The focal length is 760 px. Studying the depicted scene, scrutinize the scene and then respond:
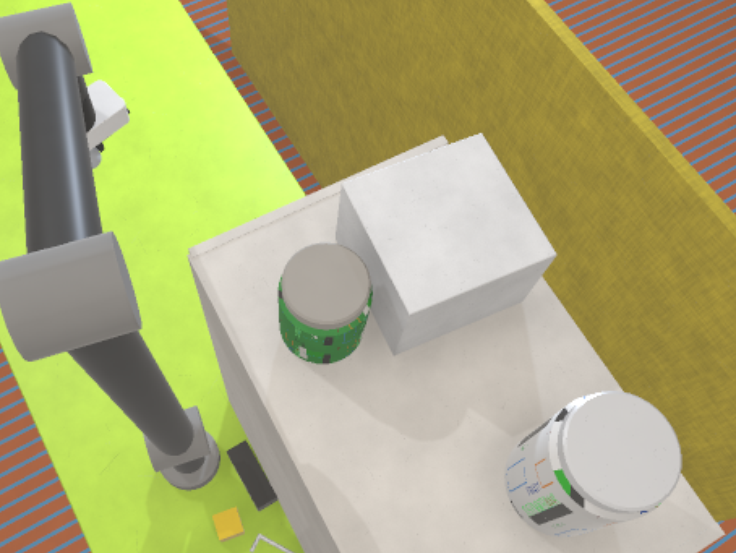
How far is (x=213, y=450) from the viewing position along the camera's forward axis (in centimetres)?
106.2

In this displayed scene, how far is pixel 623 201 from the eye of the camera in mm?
1013

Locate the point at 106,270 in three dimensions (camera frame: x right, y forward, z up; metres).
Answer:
(-0.157, 0.444, 0.004)

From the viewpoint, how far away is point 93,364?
0.527m

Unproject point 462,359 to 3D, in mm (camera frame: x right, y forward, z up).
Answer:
(81, 656, -71)

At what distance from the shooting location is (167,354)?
3.768 feet

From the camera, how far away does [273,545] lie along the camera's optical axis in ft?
3.440

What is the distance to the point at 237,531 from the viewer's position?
3.352 feet

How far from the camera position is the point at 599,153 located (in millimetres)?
1009

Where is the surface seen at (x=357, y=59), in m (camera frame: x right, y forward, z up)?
(-0.022, 1.532, 0.440)

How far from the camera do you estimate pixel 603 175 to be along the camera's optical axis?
102.3 centimetres

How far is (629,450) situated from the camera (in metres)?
0.492
